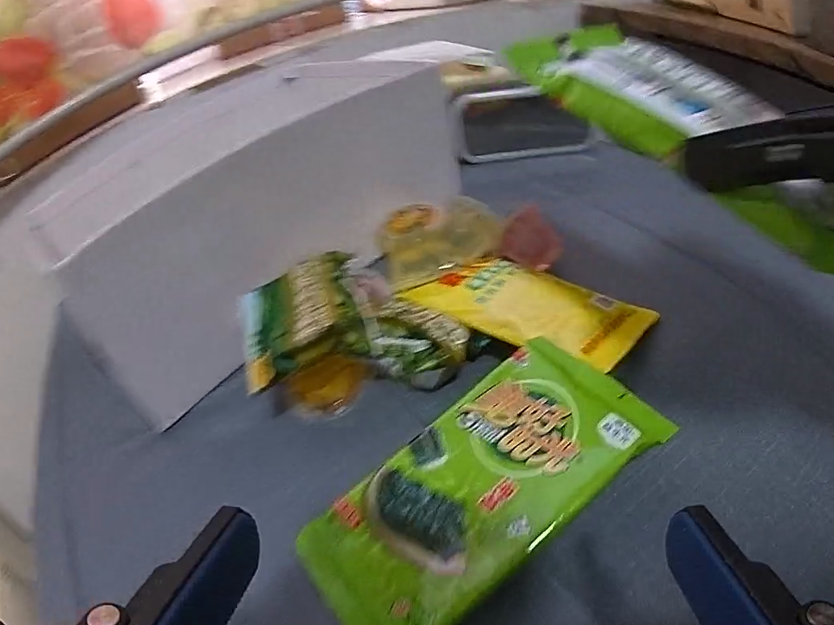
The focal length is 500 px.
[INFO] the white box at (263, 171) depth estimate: 24.1 cm.
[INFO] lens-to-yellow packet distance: 26.0 cm.
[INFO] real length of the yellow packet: 11.3 cm.
